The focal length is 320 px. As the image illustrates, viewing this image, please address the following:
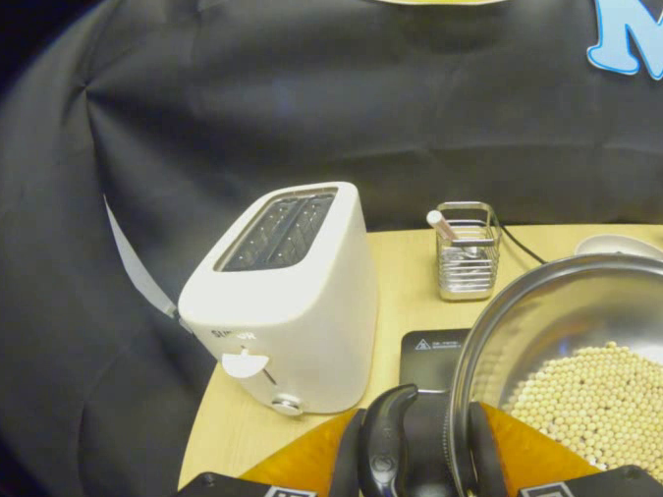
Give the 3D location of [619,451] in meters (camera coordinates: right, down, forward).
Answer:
(0.178, 0.155, 0.095)

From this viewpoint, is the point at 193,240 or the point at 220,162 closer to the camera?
the point at 220,162

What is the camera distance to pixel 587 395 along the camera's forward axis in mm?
147

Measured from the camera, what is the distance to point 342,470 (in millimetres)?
83

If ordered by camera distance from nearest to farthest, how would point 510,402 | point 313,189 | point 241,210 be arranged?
point 510,402 < point 313,189 < point 241,210

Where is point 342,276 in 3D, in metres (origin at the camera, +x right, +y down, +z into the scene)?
(0.009, 0.027, 0.270)

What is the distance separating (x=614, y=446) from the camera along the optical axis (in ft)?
0.332

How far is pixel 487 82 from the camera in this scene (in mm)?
383

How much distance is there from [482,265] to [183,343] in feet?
2.213

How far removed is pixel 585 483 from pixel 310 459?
0.309 ft

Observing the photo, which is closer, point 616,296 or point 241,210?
point 616,296

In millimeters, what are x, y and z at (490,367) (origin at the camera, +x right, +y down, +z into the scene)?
(97, 86, 166)

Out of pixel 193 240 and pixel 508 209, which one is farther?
pixel 193 240

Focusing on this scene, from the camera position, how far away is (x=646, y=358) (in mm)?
147

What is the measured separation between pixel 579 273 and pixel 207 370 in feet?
2.613

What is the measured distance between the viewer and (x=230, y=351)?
225mm

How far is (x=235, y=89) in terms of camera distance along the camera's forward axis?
1.486 feet

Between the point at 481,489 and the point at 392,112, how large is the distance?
0.514 metres

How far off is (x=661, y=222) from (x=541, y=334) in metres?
0.657

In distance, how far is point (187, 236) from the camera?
64.8cm

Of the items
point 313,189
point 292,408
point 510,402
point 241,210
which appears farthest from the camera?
point 241,210

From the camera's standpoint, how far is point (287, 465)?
0.087 meters

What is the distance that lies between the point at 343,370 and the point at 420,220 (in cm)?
39.5
